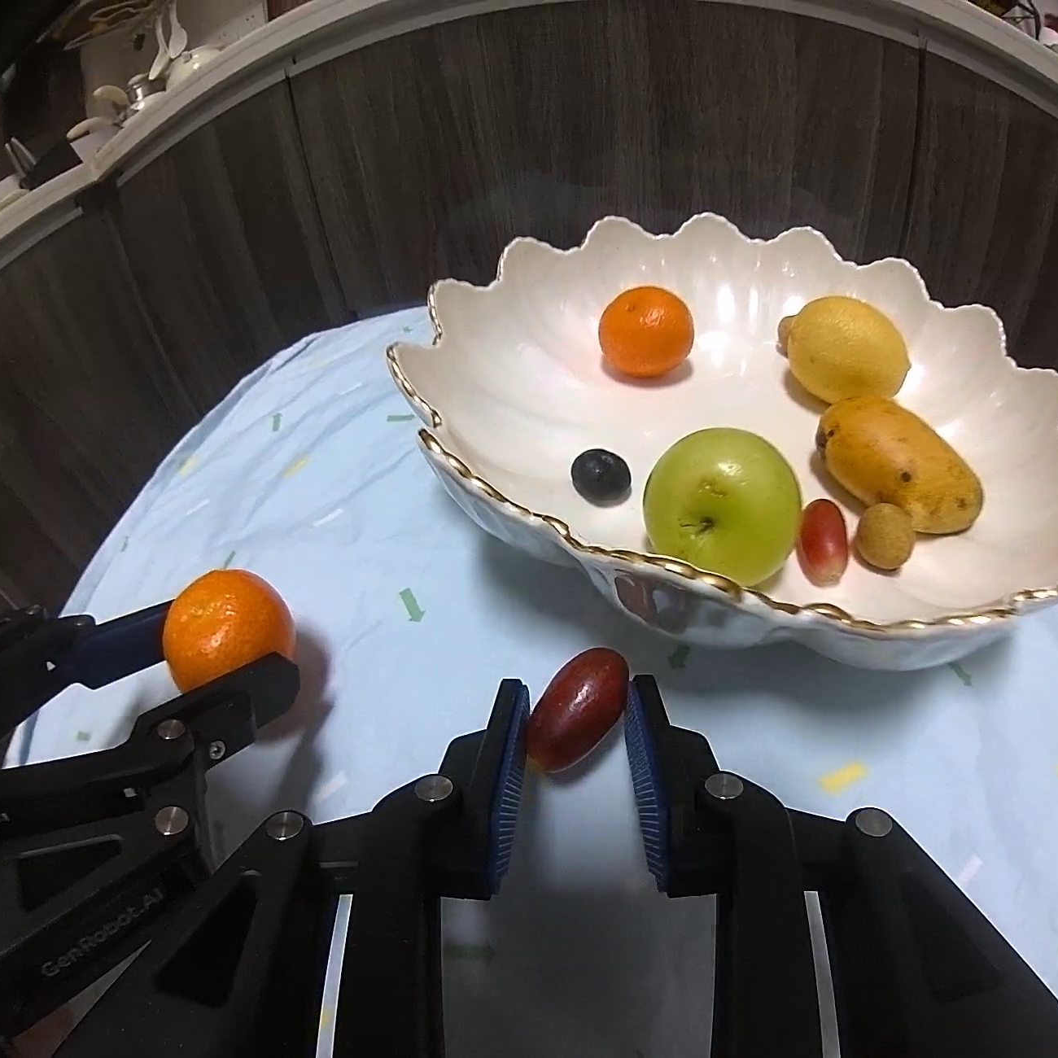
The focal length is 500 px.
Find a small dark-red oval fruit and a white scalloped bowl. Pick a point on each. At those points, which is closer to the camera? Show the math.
Small dark-red oval fruit: pixel (579, 721), depth ~ 11.3 cm
White scalloped bowl: pixel (813, 611), depth ~ 8.9 cm
Compare the depths: 8.9 < 11.3
Closer to the camera: white scalloped bowl
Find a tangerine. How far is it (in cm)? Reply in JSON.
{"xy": [646, 332], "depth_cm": 21.2}
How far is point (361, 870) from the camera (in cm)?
5.4
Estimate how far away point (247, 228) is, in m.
0.397
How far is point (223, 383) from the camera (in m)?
0.588
